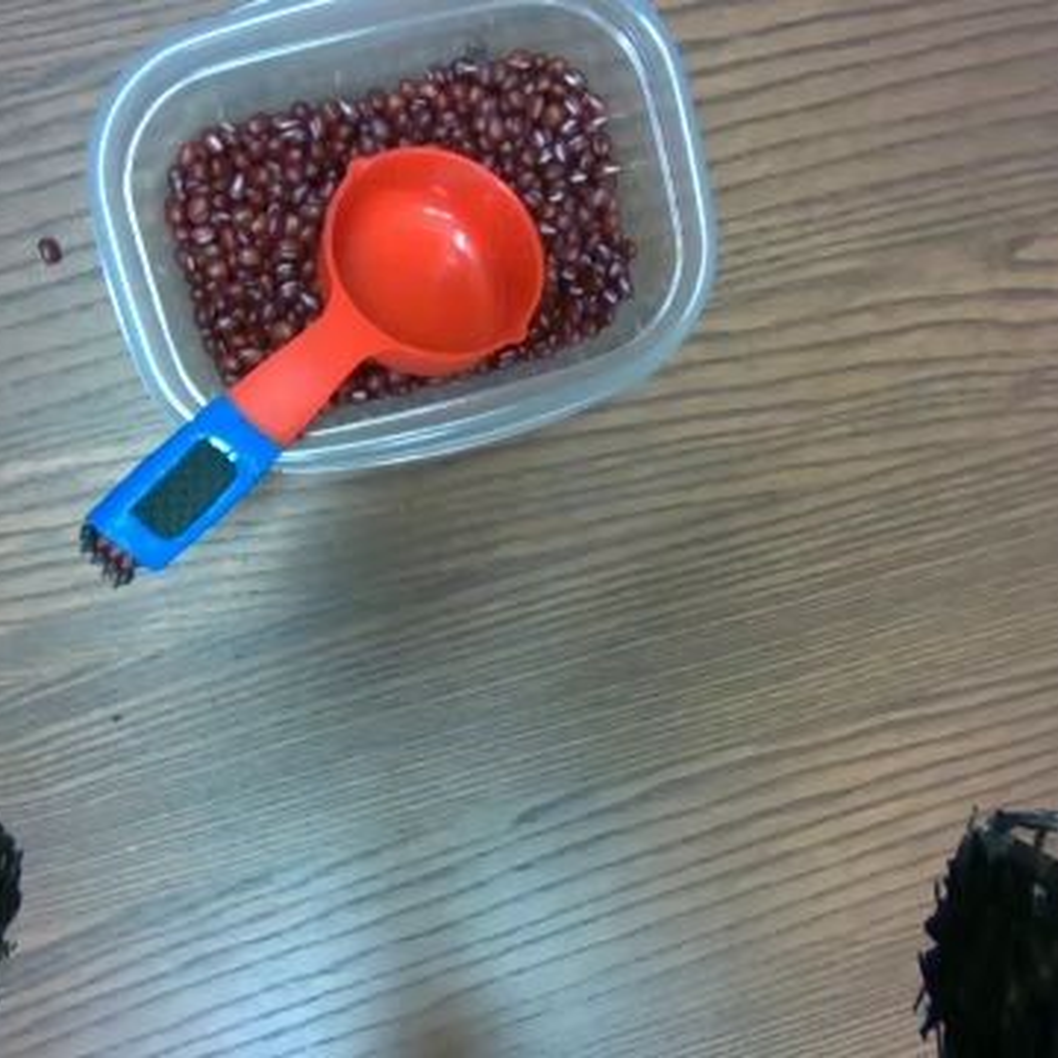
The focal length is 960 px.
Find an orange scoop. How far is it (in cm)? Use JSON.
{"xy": [430, 260], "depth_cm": 27.2}
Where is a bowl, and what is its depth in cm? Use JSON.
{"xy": [280, 54], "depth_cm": 24.6}
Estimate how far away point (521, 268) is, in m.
0.279
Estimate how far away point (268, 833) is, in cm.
34.6
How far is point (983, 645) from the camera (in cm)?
37.2
